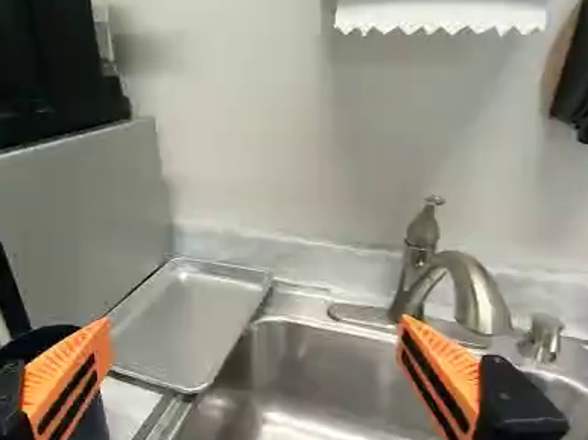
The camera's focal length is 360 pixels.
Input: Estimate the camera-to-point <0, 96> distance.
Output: 446 mm
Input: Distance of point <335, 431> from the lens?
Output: 638 mm
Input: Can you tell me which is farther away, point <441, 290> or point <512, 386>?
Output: point <441, 290>
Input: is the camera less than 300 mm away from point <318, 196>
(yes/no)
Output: no
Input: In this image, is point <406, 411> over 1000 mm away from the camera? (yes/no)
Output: no
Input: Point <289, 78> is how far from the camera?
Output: 638 mm
